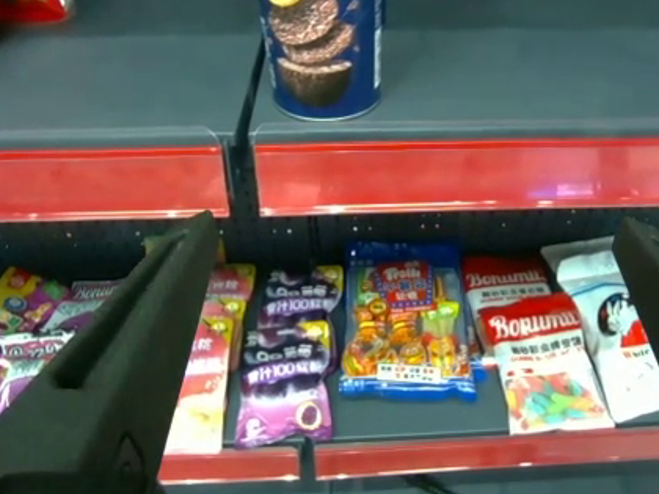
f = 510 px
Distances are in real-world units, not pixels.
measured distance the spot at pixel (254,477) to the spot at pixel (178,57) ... 45.5 cm
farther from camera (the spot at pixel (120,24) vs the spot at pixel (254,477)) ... The spot at pixel (254,477)
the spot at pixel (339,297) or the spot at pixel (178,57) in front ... The spot at pixel (178,57)
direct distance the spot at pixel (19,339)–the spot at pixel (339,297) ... 40.1 cm
